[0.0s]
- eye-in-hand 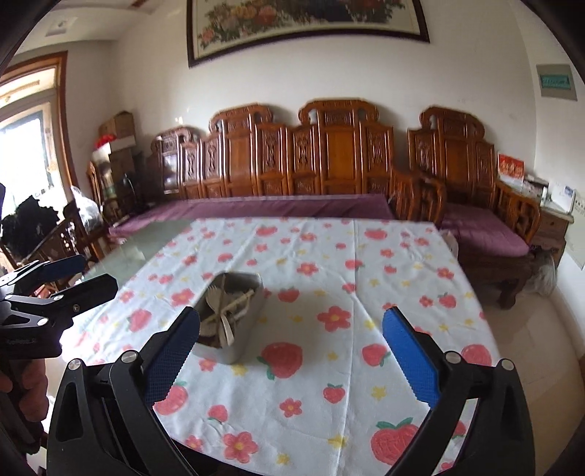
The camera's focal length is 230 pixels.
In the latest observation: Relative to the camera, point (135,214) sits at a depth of 1.57 metres.
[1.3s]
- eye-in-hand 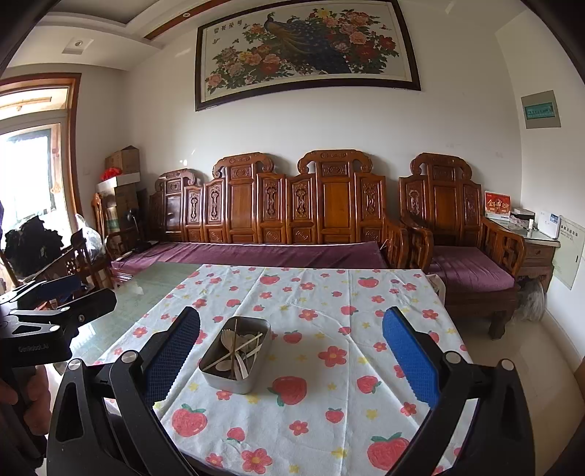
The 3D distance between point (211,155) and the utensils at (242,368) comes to 1.70 metres.
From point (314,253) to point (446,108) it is 1.48 metres.
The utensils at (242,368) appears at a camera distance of 0.44 metres.
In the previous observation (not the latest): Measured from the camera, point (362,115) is 1.20 metres away.
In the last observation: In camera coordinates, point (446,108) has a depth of 1.13 metres.
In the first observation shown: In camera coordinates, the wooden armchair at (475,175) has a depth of 1.08 metres.
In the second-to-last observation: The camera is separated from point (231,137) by 1.46 metres.
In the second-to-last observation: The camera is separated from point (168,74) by 1.31 metres.
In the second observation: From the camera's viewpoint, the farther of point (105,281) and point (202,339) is point (105,281).
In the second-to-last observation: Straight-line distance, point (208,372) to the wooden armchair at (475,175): 1.71 metres.
